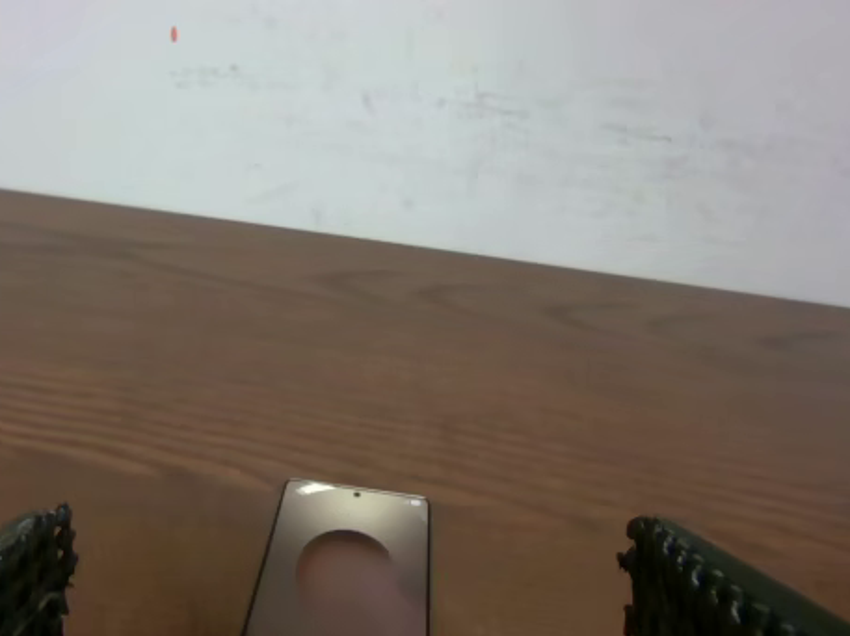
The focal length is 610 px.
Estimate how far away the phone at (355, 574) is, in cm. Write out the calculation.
Actual size ≈ 7.8 cm
Edge pixels: (261, 574), (428, 574)
Size in the image = 428 - 261 = 167 px
Depth = focal length * actual size / size in the image = 610 * 7.8 / 167 = 28.5 cm
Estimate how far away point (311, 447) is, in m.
0.35
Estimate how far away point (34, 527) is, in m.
0.09
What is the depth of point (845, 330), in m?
0.58
